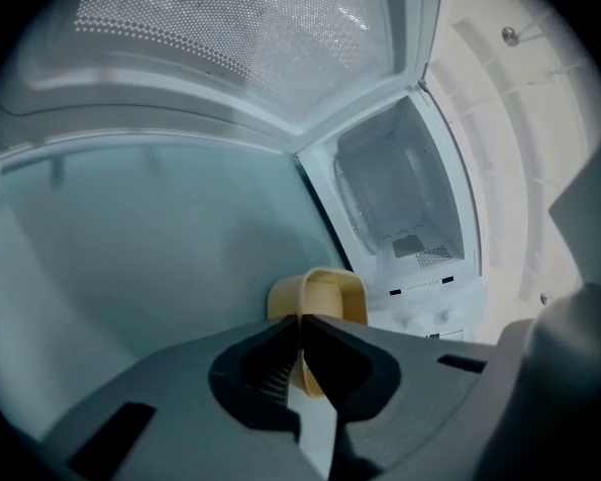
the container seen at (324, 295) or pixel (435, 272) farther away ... Pixel (435, 272).
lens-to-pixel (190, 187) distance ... 4.3 inches.
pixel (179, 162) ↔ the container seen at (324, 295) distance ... 8.4 inches.
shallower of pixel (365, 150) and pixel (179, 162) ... Pixel (179, 162).
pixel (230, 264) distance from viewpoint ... 4.9 inches.
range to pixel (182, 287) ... 3.5 inches.
